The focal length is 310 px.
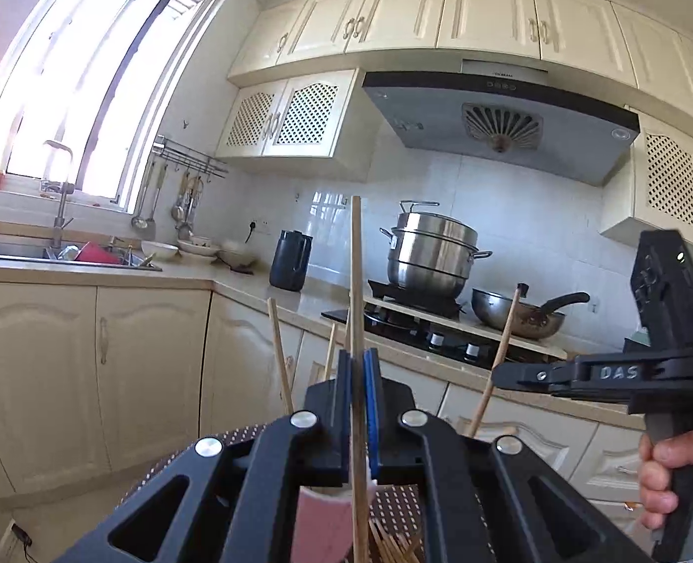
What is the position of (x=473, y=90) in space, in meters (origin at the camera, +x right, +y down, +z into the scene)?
(0.362, -0.552, 0.706)

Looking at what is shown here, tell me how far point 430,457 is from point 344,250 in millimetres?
1407

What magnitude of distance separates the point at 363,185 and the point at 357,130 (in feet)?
0.92

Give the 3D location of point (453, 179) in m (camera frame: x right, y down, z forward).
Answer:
(0.459, -0.438, 1.212)

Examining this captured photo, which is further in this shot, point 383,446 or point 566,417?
point 566,417

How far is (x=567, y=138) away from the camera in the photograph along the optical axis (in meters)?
0.72

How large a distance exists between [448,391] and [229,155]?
1.43 m

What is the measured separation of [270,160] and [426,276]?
0.93 meters

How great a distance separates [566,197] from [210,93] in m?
1.76

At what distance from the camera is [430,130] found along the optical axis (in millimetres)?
1082

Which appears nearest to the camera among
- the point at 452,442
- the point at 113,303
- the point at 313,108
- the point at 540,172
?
the point at 452,442

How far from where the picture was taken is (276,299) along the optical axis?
0.97 metres

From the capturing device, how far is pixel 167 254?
3.682 ft

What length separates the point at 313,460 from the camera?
6.7cm

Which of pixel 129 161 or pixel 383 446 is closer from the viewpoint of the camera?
pixel 383 446

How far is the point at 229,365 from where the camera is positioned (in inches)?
38.13

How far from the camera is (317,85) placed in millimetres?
1167

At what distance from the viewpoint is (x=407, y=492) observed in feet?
1.06

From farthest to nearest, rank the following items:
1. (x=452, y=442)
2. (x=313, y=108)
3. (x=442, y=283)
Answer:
(x=313, y=108), (x=442, y=283), (x=452, y=442)

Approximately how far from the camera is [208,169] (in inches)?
56.22

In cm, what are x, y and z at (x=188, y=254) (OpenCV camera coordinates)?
(-74.6, -12.5, 131.0)

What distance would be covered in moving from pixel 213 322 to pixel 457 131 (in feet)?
3.75

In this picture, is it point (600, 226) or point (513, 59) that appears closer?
point (513, 59)
